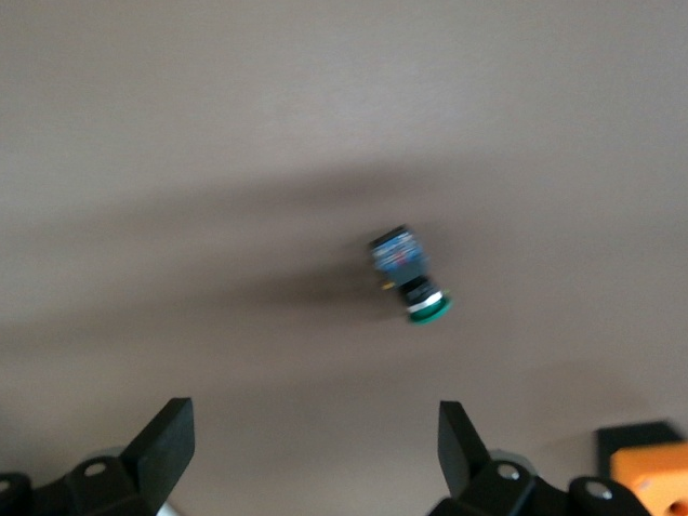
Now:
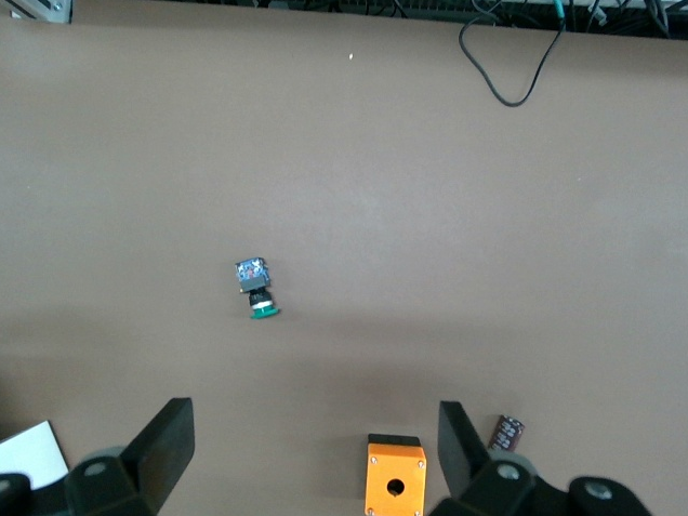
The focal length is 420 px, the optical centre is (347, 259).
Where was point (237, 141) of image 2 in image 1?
[318, 30]
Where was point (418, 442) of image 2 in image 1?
[674, 435]
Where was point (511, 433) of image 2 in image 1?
out of view
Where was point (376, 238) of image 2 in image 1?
[588, 150]
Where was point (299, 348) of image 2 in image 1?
[484, 343]
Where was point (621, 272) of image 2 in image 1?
out of view
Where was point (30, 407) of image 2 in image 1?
hidden
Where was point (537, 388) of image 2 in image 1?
out of view
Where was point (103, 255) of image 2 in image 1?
[153, 275]
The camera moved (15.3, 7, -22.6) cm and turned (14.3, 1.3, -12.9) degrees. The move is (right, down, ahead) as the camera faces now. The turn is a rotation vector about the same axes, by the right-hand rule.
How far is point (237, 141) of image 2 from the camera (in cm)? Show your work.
In image 1: (318, 30)
Lens distortion: small
Corrected for the turn = (318, 30) rotated by (-14.3, -1.3, 12.9) degrees = (348, 150)
Disparity in x = 348 − 237 = 111 px
Pixels from centre = 348 − 347 = 1 px
Depth = (focal length × move right − pixels from centre × move ahead) ÷ disparity = (420 × 15.3 − 1 × (-22.6)) ÷ 111 = (6426 − (-22.6)) ÷ 111 = 6448.6 ÷ 111 = 58.1 cm
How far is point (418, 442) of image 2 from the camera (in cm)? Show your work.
In image 1: (674, 435)
Lens distortion: small
Corrected for the turn = (674, 435) rotated by (-14.3, -1.3, 12.9) degrees = (648, 655)
Disparity in x = 648 − 418 = 230 px
Pixels from centre = 648 − 347 = 301 px
Depth = (focal length × move right − pixels from centre × move ahead) ÷ disparity = (420 × 15.3 − 301 × (-22.6)) ÷ 230 = (6426 − (-6802.6)) ÷ 230 = 13228.6 ÷ 230 = 57.5 cm
